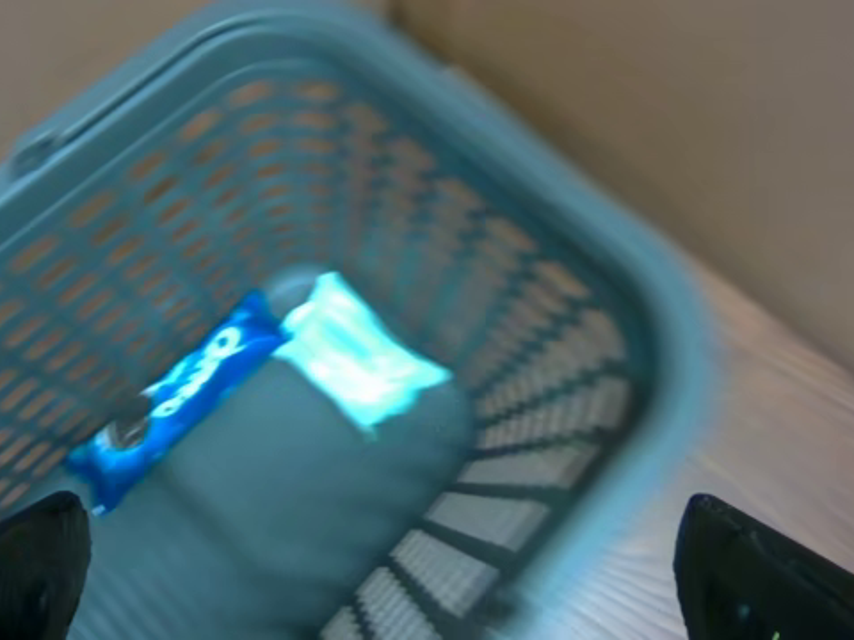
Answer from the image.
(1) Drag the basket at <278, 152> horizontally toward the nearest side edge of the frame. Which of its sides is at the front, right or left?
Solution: left
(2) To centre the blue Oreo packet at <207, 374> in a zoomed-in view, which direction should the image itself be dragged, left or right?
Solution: right
